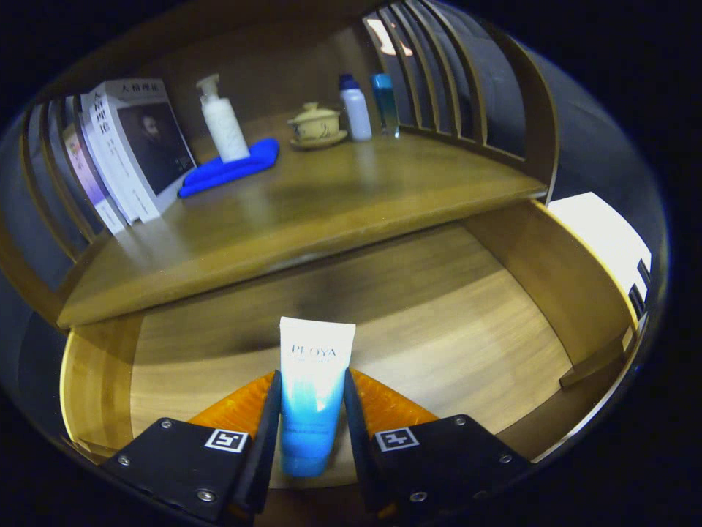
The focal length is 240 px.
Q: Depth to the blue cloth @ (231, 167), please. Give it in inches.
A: 10 in
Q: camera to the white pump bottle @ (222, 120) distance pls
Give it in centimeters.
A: 24 cm
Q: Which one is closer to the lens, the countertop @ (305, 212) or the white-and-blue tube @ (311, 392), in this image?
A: The white-and-blue tube
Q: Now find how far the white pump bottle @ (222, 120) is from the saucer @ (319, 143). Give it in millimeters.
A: 144 mm
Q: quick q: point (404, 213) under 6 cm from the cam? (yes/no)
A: No
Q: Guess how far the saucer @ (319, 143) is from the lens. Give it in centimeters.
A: 29 cm
